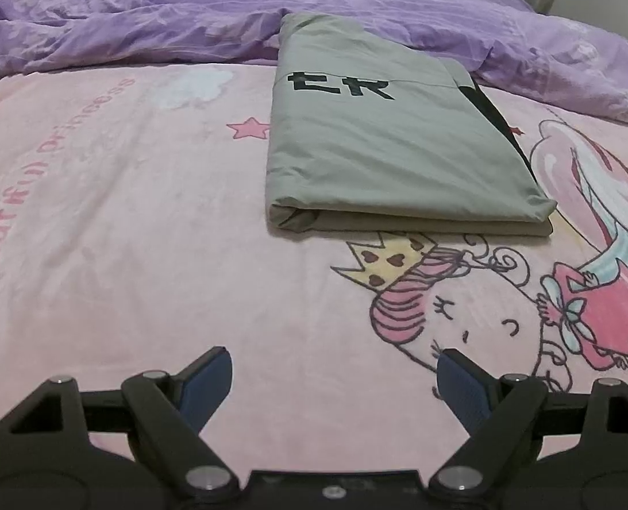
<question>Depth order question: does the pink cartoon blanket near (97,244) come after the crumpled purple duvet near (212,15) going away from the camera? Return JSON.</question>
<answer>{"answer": false}</answer>
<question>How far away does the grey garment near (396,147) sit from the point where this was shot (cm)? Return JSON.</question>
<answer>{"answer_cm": 38.8}</answer>
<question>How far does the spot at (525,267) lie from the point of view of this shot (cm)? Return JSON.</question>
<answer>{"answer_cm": 35.3}</answer>
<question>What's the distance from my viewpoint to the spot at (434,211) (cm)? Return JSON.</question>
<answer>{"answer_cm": 35.3}</answer>
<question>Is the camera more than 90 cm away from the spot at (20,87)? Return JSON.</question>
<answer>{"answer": false}</answer>
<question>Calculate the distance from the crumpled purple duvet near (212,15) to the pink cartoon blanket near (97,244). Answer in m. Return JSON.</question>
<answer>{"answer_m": 0.499}</answer>
